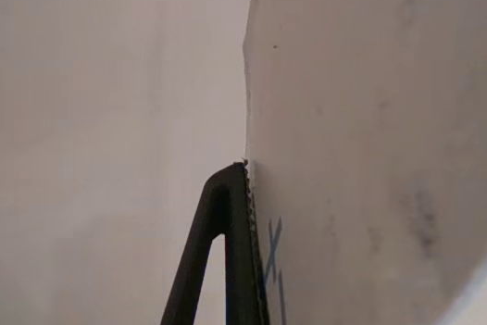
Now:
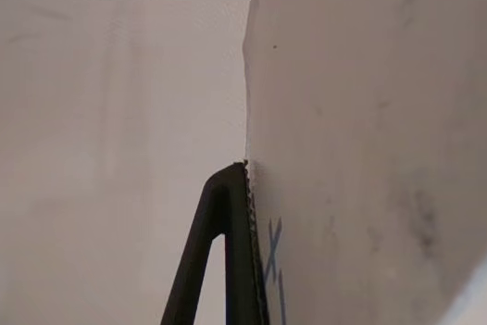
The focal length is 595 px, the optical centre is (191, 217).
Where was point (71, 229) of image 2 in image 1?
[46, 134]
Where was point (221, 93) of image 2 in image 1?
out of view
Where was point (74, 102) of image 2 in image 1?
out of view
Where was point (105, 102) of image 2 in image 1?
out of view
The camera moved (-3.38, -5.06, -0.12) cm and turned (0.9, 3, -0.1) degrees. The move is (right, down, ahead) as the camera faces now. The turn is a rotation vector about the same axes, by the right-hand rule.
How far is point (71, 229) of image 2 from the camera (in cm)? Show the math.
Same point in image 1: (46, 134)
Lens distortion: small
Corrected for the turn = (46, 134) rotated by (-0.9, -3, 0.1) degrees = (13, 142)
Disparity in y = 142 - 229 = -87 px
Pixels from centre = 142 - 217 = -75 px
Depth = (focal length × move down - pixels from centre × move ahead) / disparity = (595 × (-5.06) - (-75) × (-0.12)) / (-87) = (-3010.7 - 9) / (-87) = -3019.7 / (-87) = 34.7 cm
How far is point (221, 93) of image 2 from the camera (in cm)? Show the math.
Same point in image 1: out of view, so can't triangulate
Estimated depth ≈ 23.2 cm
